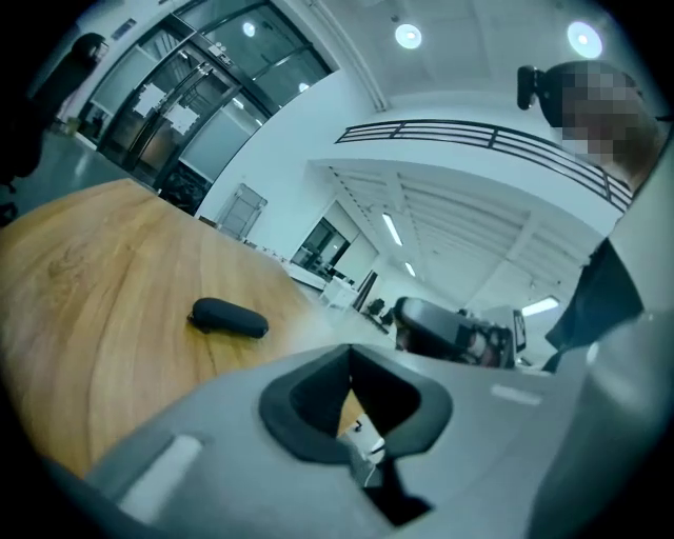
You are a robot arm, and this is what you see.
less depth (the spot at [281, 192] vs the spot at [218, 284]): The spot at [218, 284]
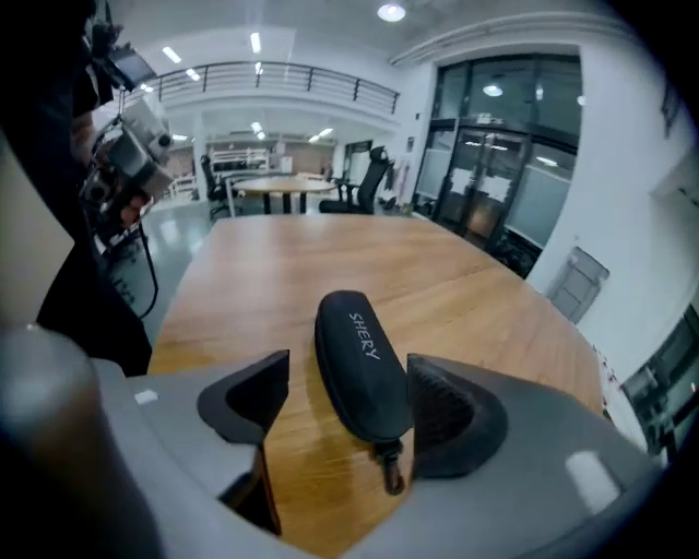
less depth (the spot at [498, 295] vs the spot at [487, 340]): The spot at [487, 340]
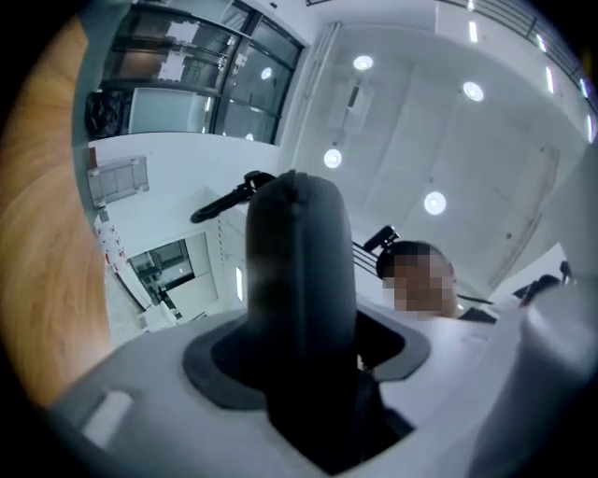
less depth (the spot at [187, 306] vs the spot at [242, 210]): The spot at [242, 210]
